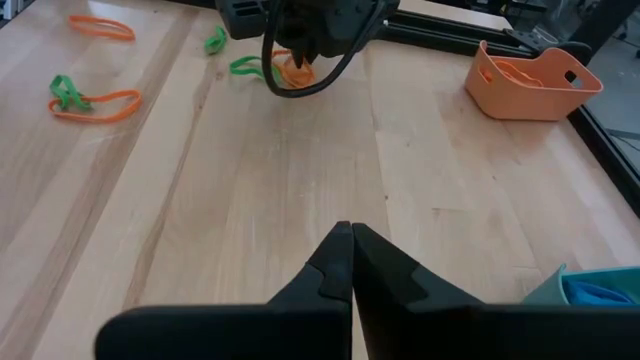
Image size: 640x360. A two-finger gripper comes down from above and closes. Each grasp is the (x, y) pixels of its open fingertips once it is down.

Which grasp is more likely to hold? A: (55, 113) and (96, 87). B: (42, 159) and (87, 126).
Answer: A

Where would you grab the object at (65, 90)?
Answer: [[22, 94], [116, 95]]

